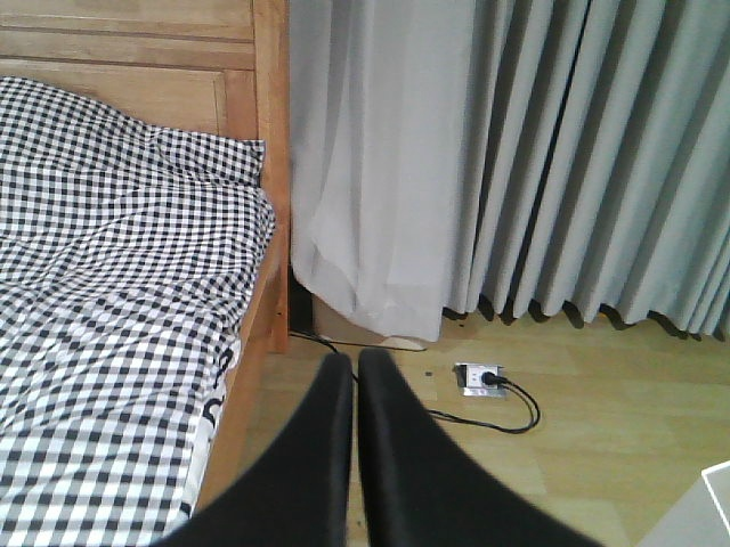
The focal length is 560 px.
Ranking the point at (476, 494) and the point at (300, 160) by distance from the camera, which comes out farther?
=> the point at (300, 160)
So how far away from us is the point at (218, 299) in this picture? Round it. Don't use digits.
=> eighty-five centimetres
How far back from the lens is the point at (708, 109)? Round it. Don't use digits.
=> one hundred thirty-nine centimetres
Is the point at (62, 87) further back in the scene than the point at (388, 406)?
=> yep
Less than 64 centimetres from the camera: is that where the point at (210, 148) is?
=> nope
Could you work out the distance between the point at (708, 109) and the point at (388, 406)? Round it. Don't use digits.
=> one hundred sixty centimetres
